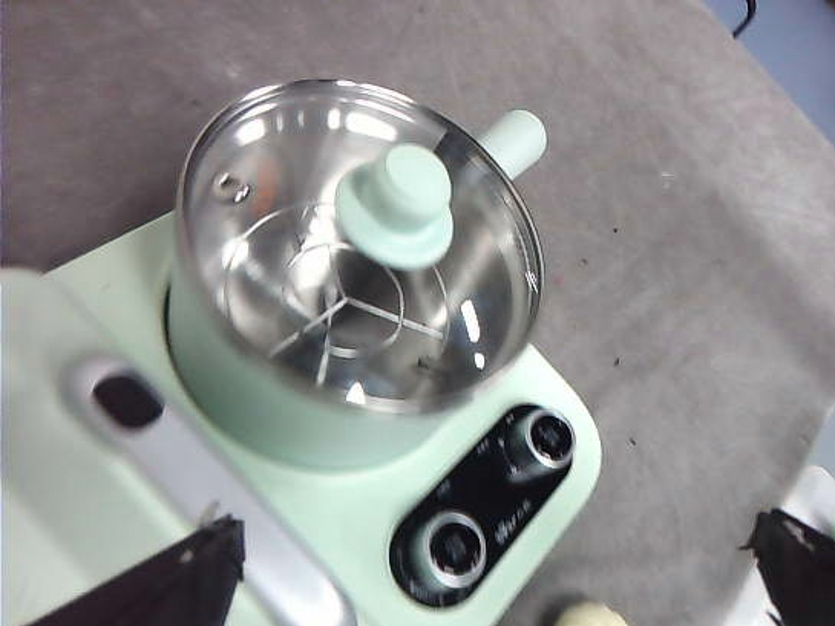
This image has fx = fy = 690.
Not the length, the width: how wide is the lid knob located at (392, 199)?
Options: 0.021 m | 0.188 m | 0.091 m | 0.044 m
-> 0.044 m
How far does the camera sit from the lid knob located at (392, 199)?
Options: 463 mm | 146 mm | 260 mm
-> 260 mm
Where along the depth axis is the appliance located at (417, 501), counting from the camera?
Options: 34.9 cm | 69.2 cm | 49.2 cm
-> 34.9 cm
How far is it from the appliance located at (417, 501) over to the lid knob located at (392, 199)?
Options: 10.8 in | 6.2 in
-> 6.2 in
